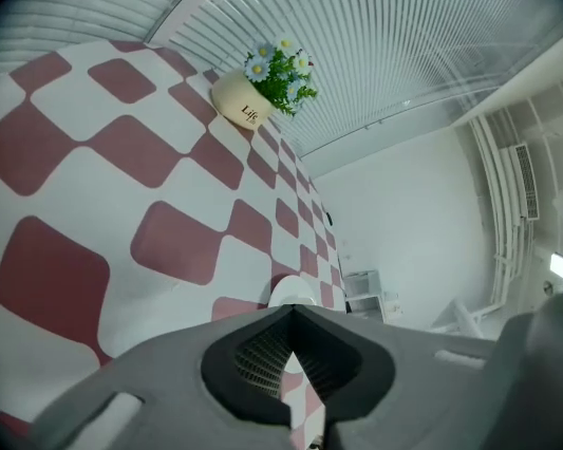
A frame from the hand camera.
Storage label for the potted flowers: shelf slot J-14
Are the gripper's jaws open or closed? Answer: They look closed, or nearly so
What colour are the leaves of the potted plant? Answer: Green
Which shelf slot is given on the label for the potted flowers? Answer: The label gives shelf slot J-14.
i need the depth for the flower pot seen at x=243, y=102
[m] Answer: 0.24 m
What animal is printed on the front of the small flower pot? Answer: There is no animal on the front of the pot; it has writing that includes the word "Life".
